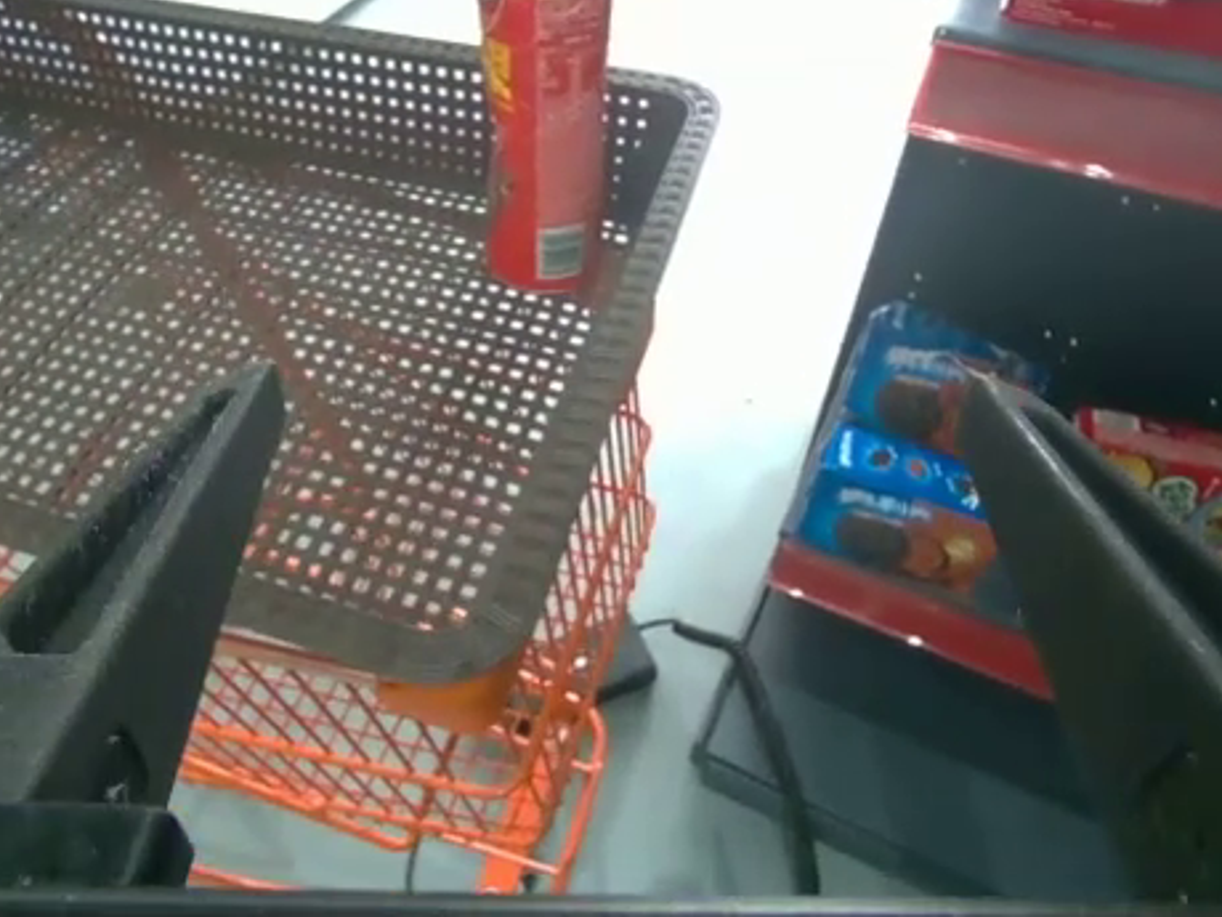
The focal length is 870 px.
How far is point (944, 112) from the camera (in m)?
0.400
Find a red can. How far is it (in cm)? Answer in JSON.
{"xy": [564, 211], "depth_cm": 42.0}
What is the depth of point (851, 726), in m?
1.016
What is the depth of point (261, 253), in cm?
50.1
